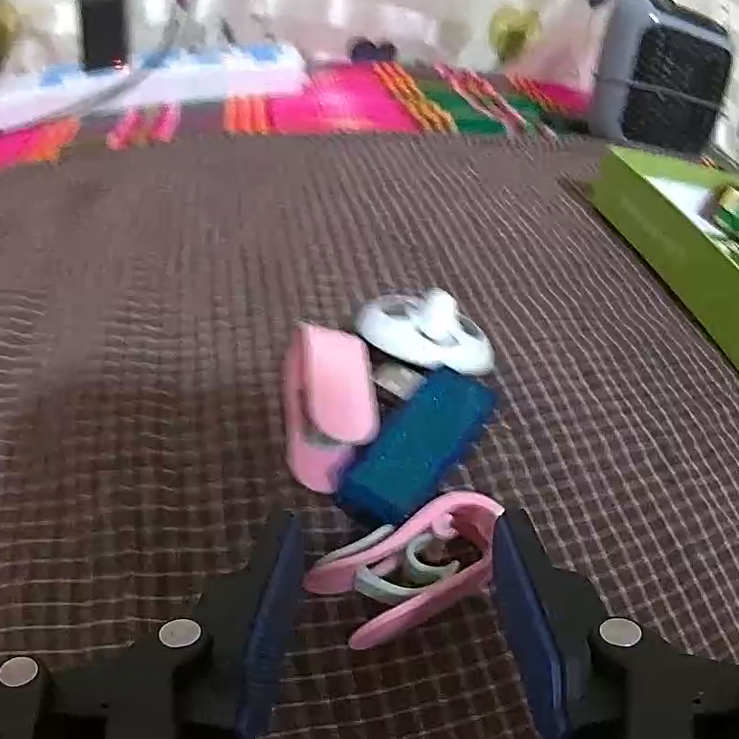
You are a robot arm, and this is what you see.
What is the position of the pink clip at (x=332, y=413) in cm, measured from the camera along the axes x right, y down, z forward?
[-1.5, 0.8, 13.6]
